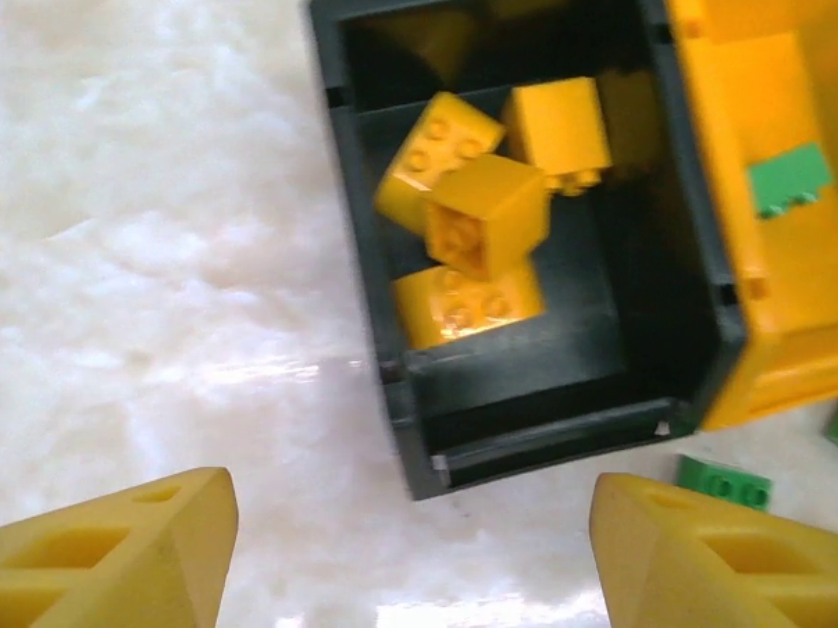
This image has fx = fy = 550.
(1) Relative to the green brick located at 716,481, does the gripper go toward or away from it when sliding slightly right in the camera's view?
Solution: toward
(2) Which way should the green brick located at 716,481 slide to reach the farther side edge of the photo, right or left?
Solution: left
